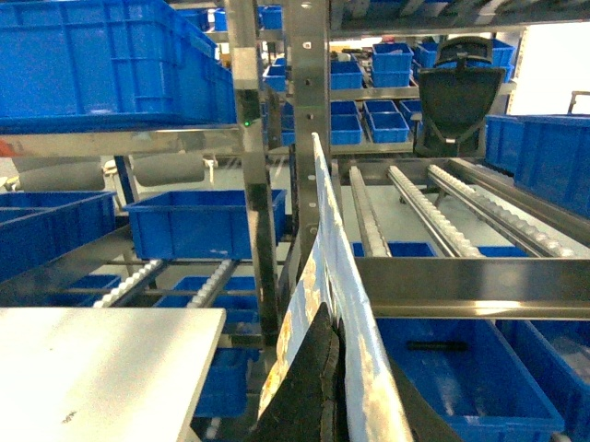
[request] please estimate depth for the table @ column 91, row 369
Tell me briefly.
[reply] Somewhere near 58.6 cm.
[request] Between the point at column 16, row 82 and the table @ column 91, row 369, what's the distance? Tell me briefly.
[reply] That's roughly 44.9 cm.
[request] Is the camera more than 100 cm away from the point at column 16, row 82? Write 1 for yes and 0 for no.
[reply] 0
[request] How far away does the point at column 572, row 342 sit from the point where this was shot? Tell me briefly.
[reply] I'd say 112.9 cm.
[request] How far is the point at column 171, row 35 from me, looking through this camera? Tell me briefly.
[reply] Approximately 55.2 cm.
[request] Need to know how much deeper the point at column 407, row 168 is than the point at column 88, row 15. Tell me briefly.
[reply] Approximately 83.3 cm.
